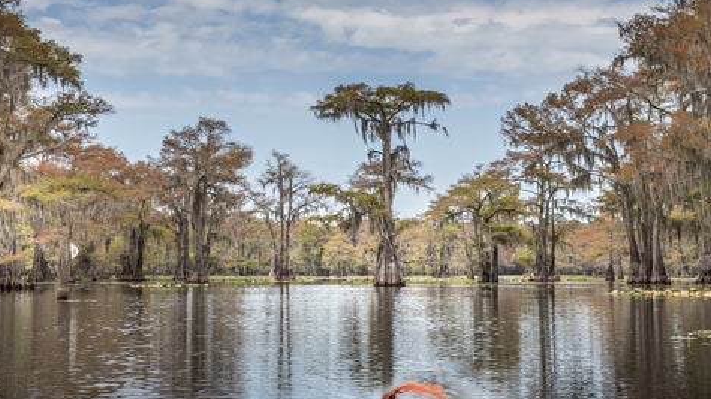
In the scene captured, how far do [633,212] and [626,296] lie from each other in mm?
26325

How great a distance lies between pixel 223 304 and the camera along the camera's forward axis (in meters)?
32.1

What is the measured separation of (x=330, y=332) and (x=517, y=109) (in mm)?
41532

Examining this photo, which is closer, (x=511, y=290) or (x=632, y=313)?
(x=632, y=313)

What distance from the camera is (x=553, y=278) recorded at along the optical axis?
69.3 m

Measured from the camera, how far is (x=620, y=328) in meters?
19.3

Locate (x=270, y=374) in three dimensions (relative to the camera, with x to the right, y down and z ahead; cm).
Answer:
(-139, 286, 1215)

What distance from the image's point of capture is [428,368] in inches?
490

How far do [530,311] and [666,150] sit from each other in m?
18.8

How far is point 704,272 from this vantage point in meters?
52.1

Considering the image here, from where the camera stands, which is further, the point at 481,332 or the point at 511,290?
the point at 511,290

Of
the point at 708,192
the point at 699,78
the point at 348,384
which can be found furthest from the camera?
the point at 708,192

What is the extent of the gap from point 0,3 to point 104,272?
144ft

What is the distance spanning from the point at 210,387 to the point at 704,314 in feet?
57.5

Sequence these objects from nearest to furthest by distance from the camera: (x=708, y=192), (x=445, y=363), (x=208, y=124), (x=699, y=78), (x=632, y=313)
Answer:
(x=445, y=363), (x=632, y=313), (x=699, y=78), (x=708, y=192), (x=208, y=124)

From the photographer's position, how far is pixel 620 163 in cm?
4951

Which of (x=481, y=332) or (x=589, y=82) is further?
(x=589, y=82)

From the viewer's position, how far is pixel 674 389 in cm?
1010

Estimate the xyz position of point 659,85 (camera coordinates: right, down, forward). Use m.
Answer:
(17.72, -6.62, 43.32)

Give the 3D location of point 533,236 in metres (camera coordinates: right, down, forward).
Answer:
(17.65, 3.72, 73.51)

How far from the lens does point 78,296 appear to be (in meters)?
37.5

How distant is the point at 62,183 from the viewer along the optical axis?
121 feet

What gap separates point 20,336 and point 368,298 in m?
22.6
